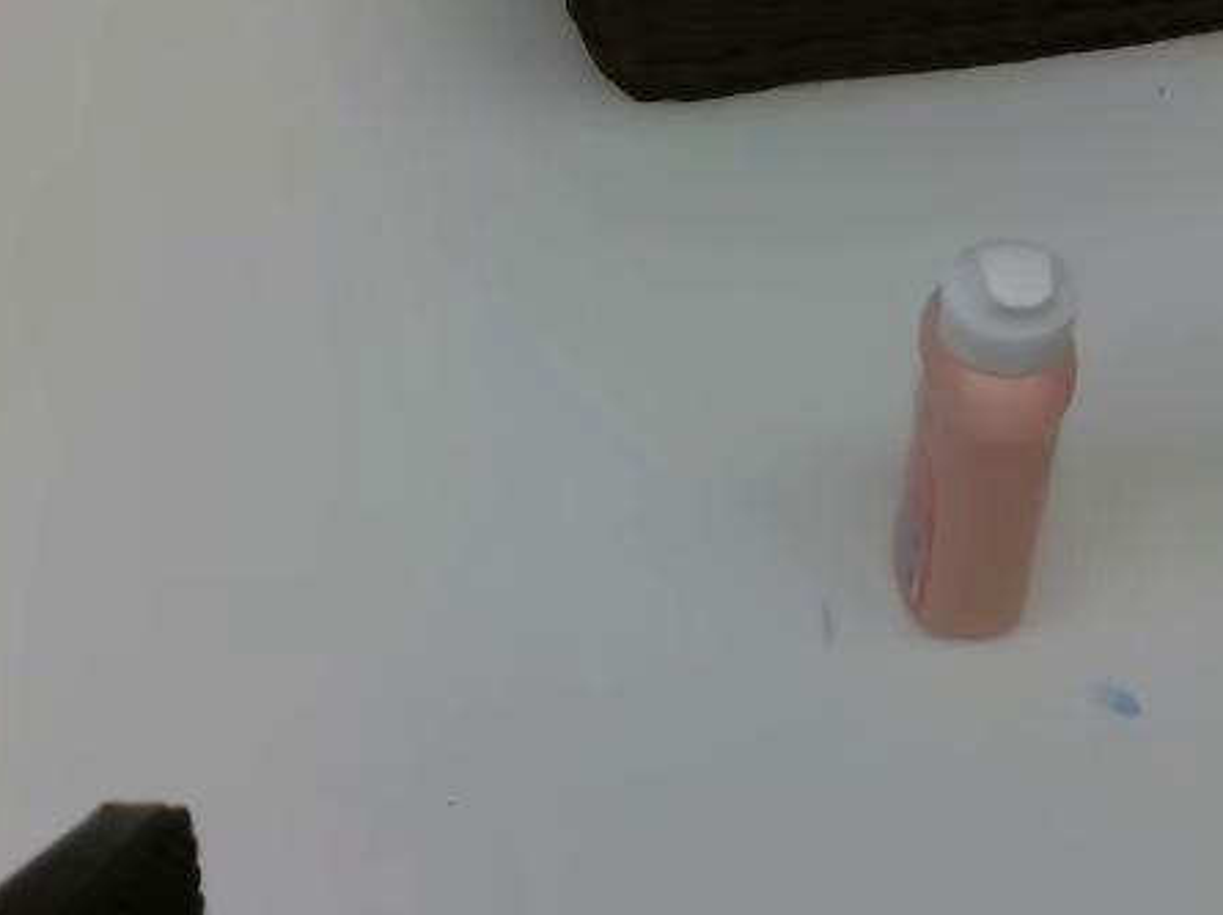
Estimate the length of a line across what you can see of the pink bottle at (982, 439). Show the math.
True size: about 3.2 cm
Opposite edges: (911, 430), (1053, 448)
Size in pixels = sqrt((1053 - 911)^2 + (448 - 430)^2) = 143 px
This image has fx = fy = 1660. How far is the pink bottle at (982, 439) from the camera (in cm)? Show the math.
Distance = focal length * true size / size in pixels = 1660 * 3.2 / 143 = 37.1 cm
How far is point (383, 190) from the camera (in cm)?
54.3
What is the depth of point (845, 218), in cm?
52.6
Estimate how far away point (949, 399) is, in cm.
35.6
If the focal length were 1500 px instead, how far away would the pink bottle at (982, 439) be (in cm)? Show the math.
Distance = focal length * true size / size in pixels = 1500 * 3.2 / 143 = 33.6 cm
